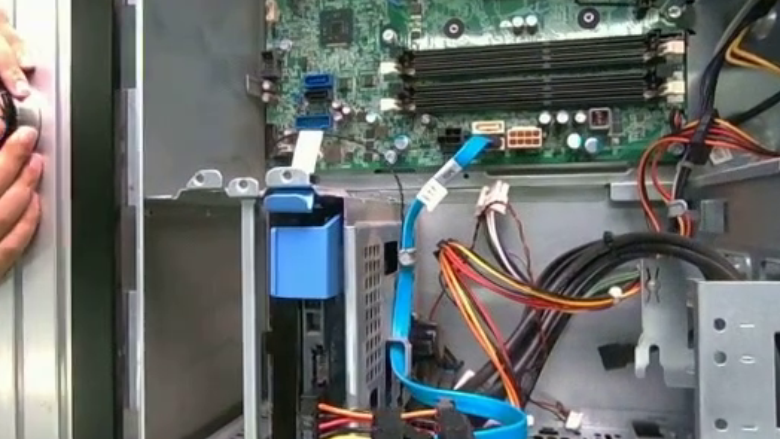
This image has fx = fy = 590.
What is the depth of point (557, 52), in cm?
32.6
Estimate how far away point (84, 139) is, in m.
0.220
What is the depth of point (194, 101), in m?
0.306
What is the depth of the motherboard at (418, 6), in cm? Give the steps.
True span ≈ 24.3 cm
Edge pixels: (265, 6), (685, 6)
Apparent span = 685 - 265 = 420 px
Depth = focal length · true span / apparent span = 590 · 24.3 / 420 = 34.1 cm
